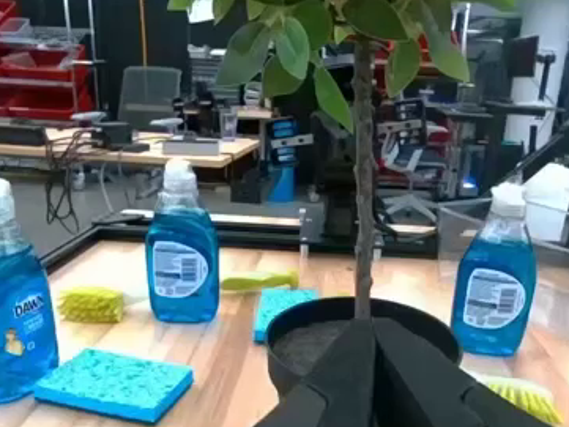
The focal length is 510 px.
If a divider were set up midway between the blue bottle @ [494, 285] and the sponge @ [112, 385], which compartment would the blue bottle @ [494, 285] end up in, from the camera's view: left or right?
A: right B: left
A
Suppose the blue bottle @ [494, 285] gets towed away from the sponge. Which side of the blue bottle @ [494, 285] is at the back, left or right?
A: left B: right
A
